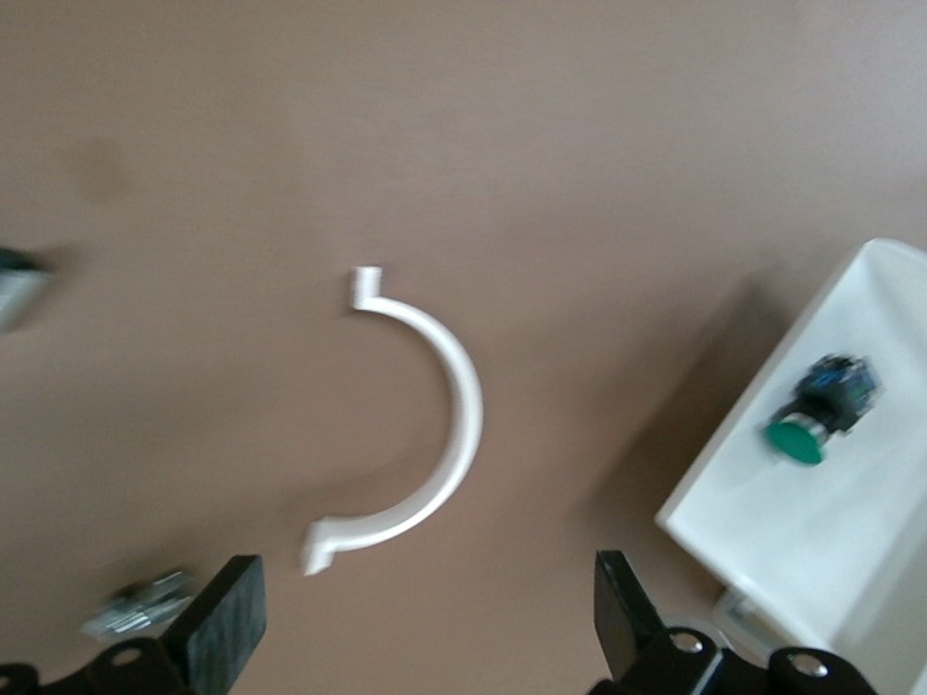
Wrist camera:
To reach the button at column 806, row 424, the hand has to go right.
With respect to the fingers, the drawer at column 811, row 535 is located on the right.
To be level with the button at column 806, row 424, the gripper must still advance 204 mm.
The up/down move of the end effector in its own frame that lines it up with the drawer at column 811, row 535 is 98 mm down.
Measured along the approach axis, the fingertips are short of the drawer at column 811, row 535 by 251 mm.
